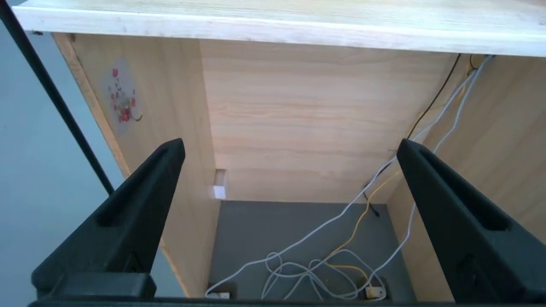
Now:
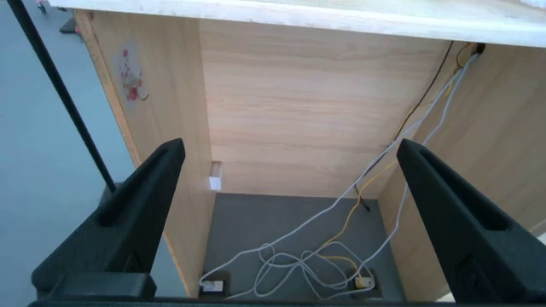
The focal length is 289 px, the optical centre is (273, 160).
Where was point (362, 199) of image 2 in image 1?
[371, 204]
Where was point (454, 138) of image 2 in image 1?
[468, 143]
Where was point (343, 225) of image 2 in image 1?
[352, 232]
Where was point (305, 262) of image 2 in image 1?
[313, 271]
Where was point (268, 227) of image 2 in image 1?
[274, 235]
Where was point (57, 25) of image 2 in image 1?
hidden
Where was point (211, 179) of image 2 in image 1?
[215, 188]
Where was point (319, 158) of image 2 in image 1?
[326, 164]
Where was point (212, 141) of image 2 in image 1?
[216, 149]
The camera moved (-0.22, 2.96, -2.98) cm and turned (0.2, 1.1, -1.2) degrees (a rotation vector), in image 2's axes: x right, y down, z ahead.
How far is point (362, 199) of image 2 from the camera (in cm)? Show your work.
Same point in image 1: (371, 204)
Lens distortion: small
Corrected for the turn = (371, 204) rotated by (-0.2, -1.1, 1.2) degrees = (364, 207)
Disparity in y = 207 - 199 = 8 px, too small to triangulate
Depth: about 126.8 cm
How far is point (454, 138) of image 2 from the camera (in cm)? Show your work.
Same point in image 1: (468, 143)
Lens distortion: small
Corrected for the turn = (468, 143) rotated by (-0.2, -1.1, 1.2) degrees = (460, 148)
Disparity in y = 148 - 138 = 10 px
Pixels from centre = 148 - 160 = -12 px
Depth = (focal length * move down - pixels from centre * move ahead) / disparity = (289 * 2.96 - (-12) * (-2.98)) / 10 = (855.44 - 35.76) / 10 = 819.68 / 10 = 82.0 cm
